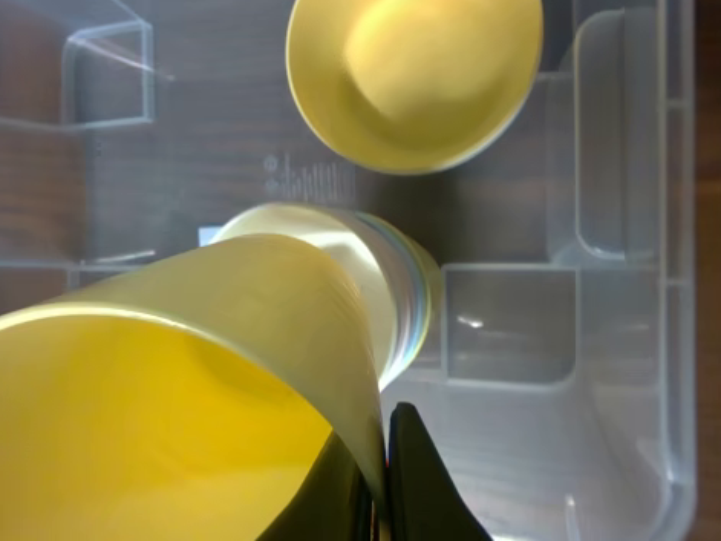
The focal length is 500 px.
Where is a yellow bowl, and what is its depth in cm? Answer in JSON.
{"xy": [415, 59], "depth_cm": 26.7}
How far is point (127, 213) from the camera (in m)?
0.36
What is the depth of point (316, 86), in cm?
25.1
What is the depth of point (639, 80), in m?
0.25
